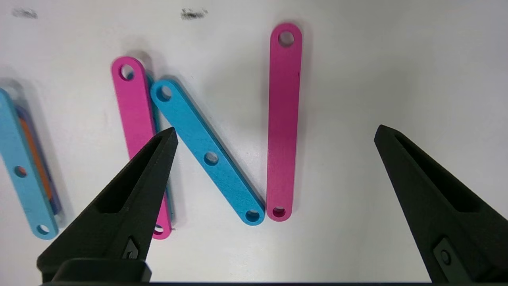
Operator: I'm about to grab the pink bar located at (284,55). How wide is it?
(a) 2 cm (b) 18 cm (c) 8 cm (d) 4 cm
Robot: a
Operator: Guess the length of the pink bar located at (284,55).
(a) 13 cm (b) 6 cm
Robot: a
